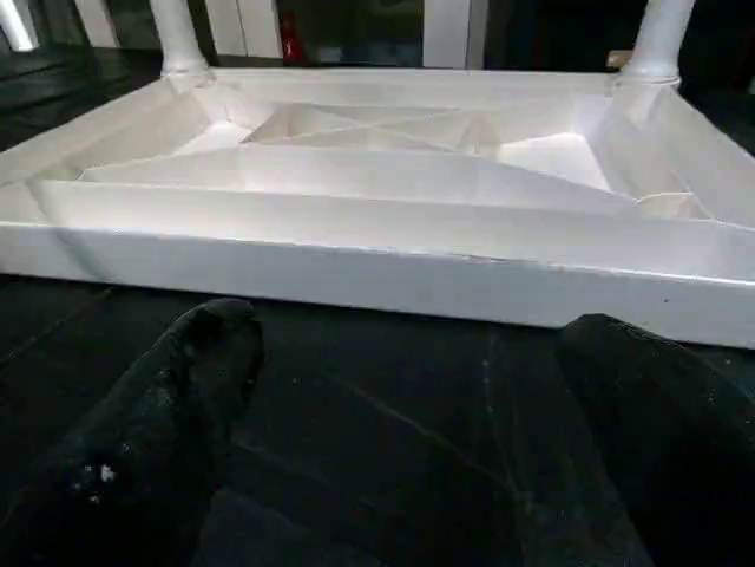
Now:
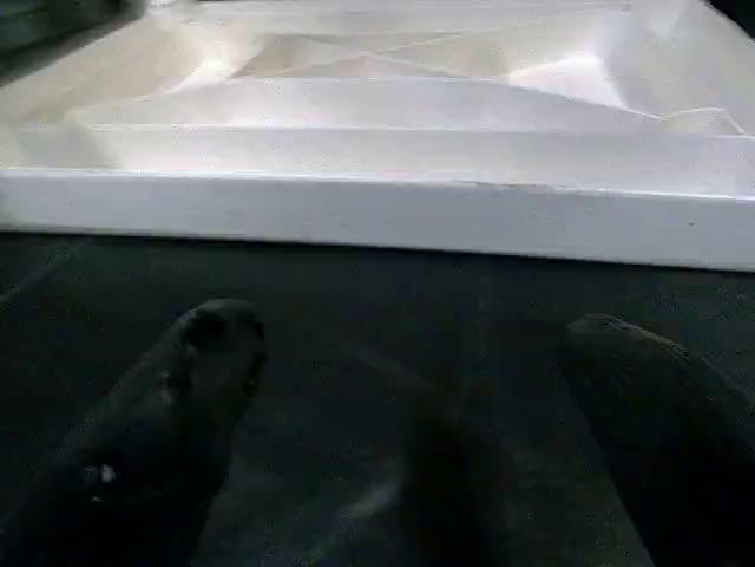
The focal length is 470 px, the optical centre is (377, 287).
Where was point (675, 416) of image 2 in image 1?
on the gripper
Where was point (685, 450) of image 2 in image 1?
on the gripper
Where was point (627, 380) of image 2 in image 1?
on the gripper
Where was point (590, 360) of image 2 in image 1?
on the gripper
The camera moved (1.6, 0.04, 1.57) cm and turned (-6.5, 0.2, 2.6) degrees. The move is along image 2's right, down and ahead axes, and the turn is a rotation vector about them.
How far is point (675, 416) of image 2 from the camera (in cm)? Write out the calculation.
In image 1: it moves with the camera, so can't triangulate
Depth: about 7.0 cm
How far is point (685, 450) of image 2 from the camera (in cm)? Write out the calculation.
In image 1: it moves with the camera, so can't triangulate
Depth: about 6.8 cm
